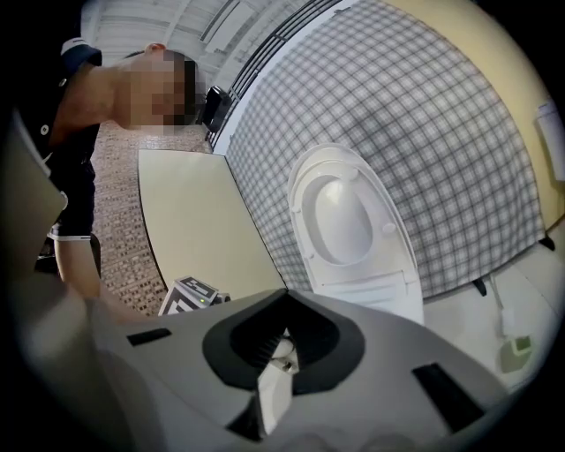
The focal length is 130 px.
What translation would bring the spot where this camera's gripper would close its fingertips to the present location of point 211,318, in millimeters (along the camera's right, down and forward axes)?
(-33, -3, -48)

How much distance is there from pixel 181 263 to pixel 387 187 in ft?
3.915

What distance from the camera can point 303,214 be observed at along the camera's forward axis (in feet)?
1.650

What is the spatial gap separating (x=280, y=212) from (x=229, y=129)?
2.442 meters

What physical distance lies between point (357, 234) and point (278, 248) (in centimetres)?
77.8

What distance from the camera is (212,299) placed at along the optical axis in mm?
160

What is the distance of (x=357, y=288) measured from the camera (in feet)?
1.267

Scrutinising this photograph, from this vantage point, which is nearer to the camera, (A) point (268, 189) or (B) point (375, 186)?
(B) point (375, 186)

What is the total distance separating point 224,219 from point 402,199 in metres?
1.174

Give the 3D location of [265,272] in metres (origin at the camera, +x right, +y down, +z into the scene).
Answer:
(-0.174, 0.417, 1.152)

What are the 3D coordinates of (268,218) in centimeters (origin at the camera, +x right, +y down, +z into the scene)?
(-13.1, -6.0, 109.4)

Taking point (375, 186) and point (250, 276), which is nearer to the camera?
point (375, 186)

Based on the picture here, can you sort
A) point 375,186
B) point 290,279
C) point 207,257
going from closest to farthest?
point 375,186 < point 207,257 < point 290,279

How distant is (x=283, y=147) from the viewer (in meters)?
0.762

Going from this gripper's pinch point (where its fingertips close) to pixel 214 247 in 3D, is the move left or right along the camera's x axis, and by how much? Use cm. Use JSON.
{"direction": "left", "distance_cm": 51.0}

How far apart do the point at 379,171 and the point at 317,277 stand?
1.723 ft

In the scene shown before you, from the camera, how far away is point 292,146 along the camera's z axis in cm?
71.7

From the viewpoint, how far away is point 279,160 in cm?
81.8

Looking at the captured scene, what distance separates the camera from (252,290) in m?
0.996

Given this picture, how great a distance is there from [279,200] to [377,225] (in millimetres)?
693

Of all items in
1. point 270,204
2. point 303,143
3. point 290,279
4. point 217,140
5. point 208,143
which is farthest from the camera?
point 208,143

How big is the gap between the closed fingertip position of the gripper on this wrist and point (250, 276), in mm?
1034

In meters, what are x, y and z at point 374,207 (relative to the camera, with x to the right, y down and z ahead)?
(0.256, -0.051, 0.338)

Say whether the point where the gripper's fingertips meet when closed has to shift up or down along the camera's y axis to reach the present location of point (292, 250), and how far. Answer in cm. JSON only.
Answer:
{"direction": "down", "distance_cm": 13.2}

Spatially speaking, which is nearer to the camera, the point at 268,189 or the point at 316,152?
the point at 316,152

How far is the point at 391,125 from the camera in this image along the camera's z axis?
0.396 m

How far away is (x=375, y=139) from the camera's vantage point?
456 millimetres
